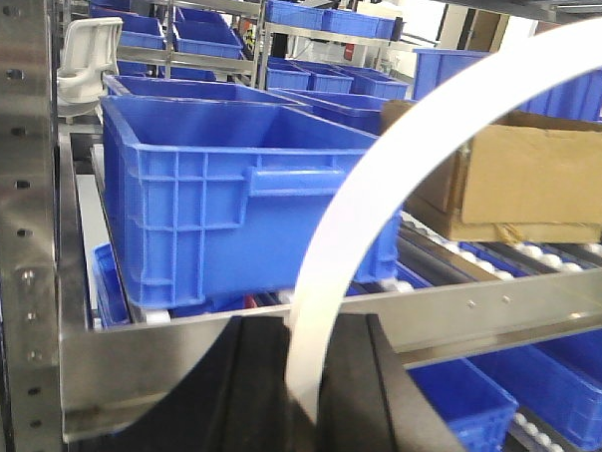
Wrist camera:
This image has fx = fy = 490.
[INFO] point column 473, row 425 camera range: 108.6 cm
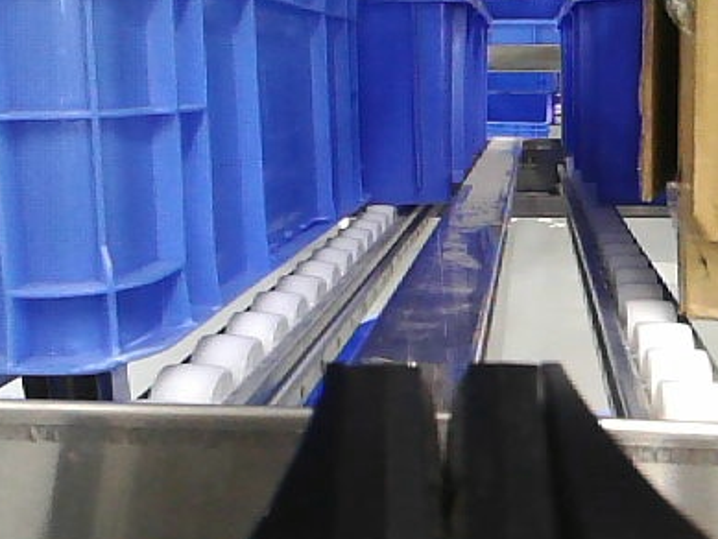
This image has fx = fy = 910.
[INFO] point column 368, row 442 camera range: 9.7 cm
